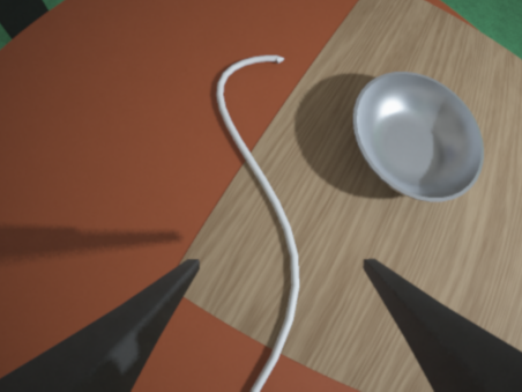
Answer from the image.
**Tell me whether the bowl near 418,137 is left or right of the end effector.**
Right, that's it.

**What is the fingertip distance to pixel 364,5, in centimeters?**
Around 33.9 cm, I'd say.

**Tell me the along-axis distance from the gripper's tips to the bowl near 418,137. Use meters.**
0.132 m ahead.

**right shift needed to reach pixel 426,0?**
yes

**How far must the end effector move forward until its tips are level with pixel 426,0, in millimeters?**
Still 237 mm.

